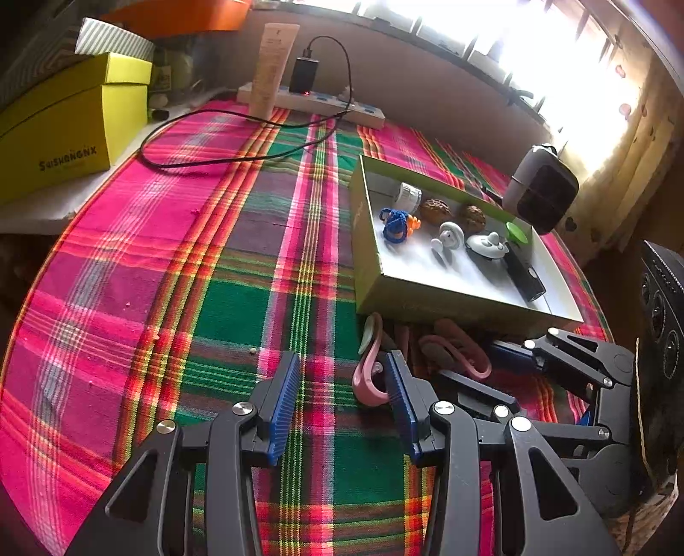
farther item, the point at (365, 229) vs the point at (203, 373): the point at (365, 229)
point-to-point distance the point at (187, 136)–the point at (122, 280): 21 cm
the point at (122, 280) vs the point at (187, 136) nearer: the point at (122, 280)
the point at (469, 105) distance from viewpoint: 47 cm
